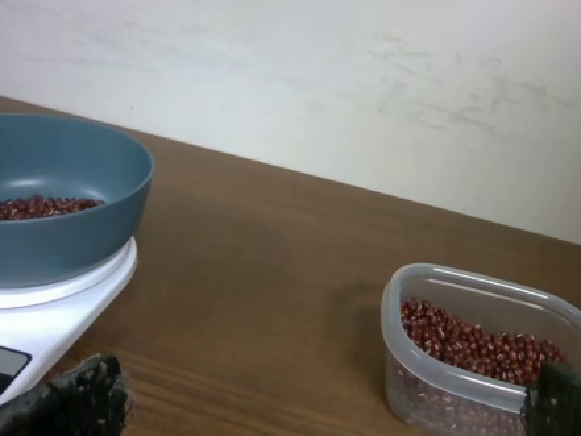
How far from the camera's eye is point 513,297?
321mm

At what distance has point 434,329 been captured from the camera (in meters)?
0.30

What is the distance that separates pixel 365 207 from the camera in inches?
22.63

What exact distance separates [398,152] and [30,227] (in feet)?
1.52

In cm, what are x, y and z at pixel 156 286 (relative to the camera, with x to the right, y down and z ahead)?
(-11.2, 5.8, 37.4)

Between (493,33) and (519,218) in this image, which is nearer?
(493,33)

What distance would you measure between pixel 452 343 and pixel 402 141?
1.155 feet

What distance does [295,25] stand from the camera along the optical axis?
21.70 inches

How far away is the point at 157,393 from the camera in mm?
284

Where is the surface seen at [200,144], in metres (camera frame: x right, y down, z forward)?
(-0.132, -0.110, 0.657)

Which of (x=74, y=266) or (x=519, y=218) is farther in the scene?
(x=519, y=218)

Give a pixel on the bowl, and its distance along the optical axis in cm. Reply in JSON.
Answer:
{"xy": [27, 191], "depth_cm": 37.9}

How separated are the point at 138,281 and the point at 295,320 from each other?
0.14 meters

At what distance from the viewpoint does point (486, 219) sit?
614 millimetres

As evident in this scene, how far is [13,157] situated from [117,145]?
85mm

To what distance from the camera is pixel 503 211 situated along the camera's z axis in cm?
60.0

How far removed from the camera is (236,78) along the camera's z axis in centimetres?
60.0

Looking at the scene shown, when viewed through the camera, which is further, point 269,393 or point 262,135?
point 262,135
